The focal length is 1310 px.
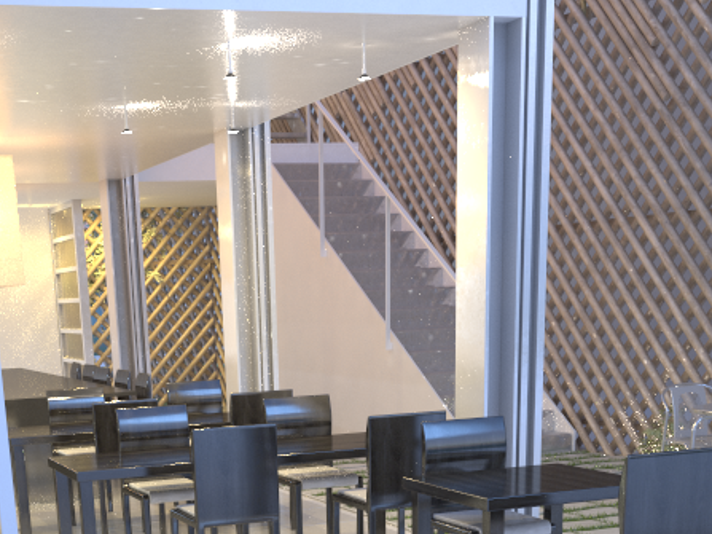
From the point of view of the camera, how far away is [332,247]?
649 cm

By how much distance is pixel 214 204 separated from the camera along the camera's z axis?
8854 millimetres

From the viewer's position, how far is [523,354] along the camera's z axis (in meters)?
3.29

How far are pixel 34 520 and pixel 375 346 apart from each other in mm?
2192

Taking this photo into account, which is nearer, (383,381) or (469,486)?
(469,486)

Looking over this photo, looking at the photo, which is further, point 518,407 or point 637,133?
point 637,133

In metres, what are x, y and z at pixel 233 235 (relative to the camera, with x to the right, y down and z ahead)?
(-0.43, -0.10, 4.97)

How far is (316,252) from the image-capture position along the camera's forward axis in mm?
6618

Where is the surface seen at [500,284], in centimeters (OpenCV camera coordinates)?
(34, 5, 335)

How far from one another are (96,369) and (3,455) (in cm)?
464

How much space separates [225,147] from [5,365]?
3.85 meters

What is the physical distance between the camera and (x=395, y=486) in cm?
304

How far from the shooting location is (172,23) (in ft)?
10.3

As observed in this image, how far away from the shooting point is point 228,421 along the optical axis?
13.4 ft

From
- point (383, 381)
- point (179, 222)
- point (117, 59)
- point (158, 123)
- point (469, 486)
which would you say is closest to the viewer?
point (469, 486)

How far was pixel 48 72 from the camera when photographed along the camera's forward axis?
12.0ft

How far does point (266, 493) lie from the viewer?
2913mm

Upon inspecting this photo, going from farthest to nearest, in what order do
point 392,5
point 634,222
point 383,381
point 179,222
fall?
point 179,222, point 383,381, point 634,222, point 392,5

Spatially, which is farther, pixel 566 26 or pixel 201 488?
pixel 566 26

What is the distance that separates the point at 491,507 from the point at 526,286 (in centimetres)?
100

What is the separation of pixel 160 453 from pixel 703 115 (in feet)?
9.27

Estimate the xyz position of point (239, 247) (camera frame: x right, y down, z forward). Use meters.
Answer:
(-0.42, -0.06, 5.05)

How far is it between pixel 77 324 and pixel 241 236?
127 inches
